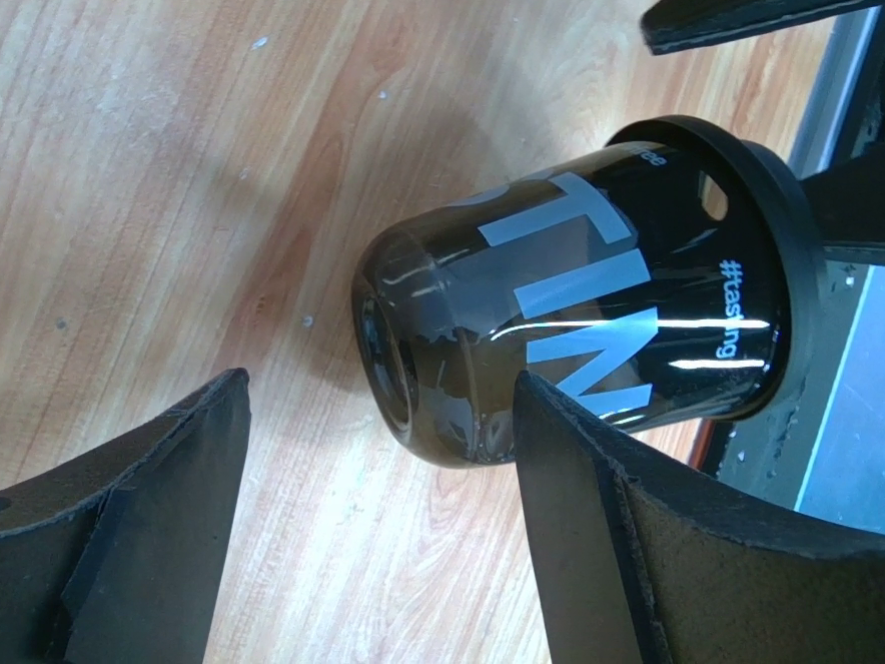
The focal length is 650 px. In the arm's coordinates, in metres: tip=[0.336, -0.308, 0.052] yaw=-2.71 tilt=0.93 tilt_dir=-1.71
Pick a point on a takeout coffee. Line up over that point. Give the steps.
Takeout coffee: pixel (591, 303)
Where the gripper would land: (290, 358)
Gap right in the picture: about 0.036 m
Gap up in the picture: about 0.022 m
Picture right, in the arm's axes = (cos(yaw), sin(yaw)) = (cos(-2.71), sin(-2.71)) = (-0.908, -0.418)
Picture up, in the arm's axes = (-sin(yaw), cos(yaw)) = (0.418, -0.908)
Move = gap right * picture right + gap up * picture up = 0.036 * (-0.908, -0.418) + 0.022 * (0.418, -0.908) = (-0.023, -0.035) m
Target = tip + move = (0.336, -0.308) + (-0.023, -0.035) = (0.313, -0.343) m
Distance to move = sqrt((-0.023)^2 + (-0.035)^2) = 0.042 m
Lined up before the move (within 0.02 m)? 0.042 >= 0.02, so no
